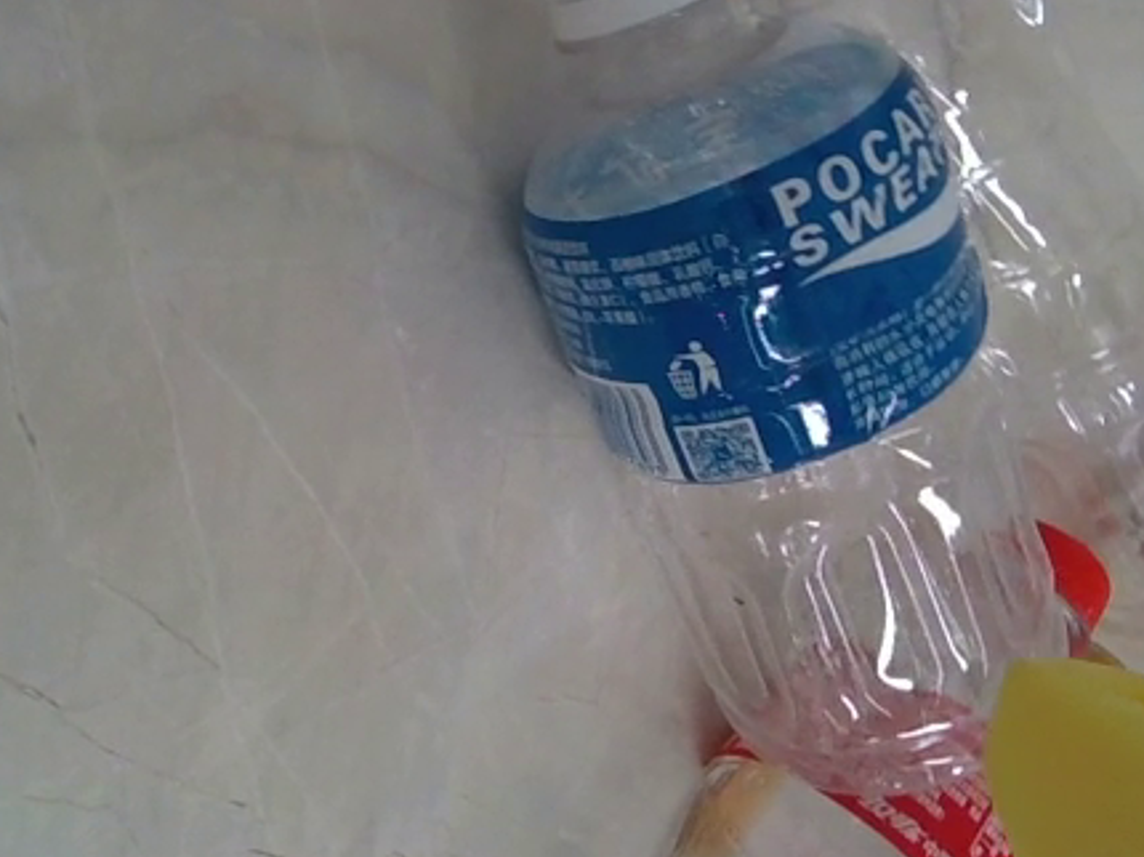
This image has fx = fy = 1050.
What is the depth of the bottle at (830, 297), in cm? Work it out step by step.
Real size ~ 6.0 cm
Endpoints: (585, 393), (967, 245)
Apparent size = sqrt((967 - 585)**2 + (393 - 245)**2) = 410 px
Depth = focal length * real size / apparent size = 1050 * 6.0 / 410 = 15.4 cm
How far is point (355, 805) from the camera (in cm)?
17.3
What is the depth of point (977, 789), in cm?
18.7
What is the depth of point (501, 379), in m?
0.183
